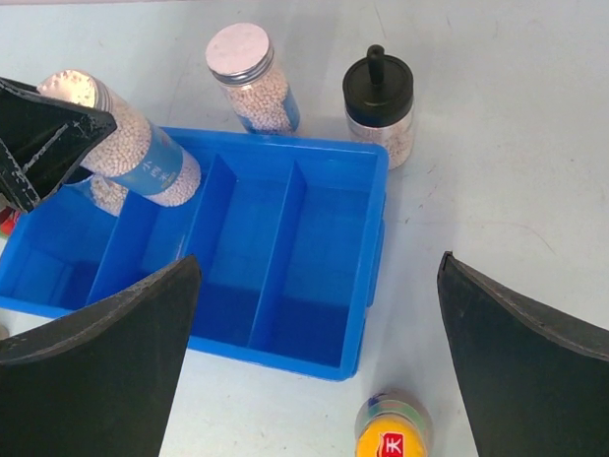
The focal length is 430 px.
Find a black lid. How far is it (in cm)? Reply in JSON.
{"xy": [380, 77], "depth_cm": 35.1}
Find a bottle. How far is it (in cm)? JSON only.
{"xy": [243, 65], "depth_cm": 34.5}
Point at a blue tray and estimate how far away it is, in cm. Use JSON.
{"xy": [278, 225], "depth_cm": 38.8}
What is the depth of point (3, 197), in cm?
22.8
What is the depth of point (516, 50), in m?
0.478
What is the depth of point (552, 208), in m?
0.409
